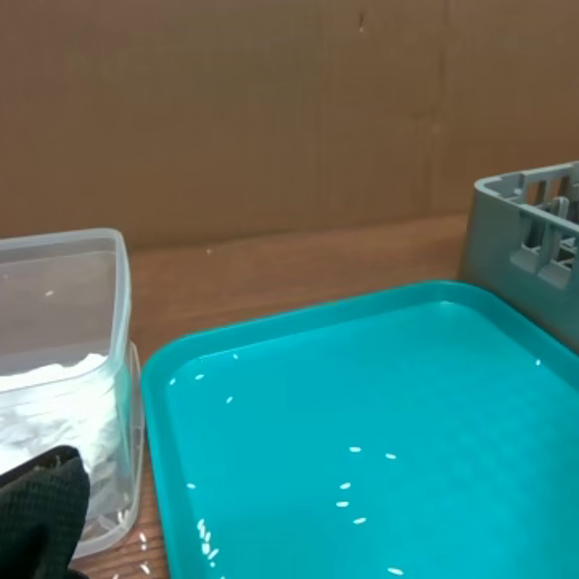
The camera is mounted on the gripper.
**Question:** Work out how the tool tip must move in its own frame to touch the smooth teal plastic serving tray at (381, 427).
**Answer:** 28 mm to the right, then 158 mm down, then 197 mm forward

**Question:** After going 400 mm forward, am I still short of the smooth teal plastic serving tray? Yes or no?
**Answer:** no

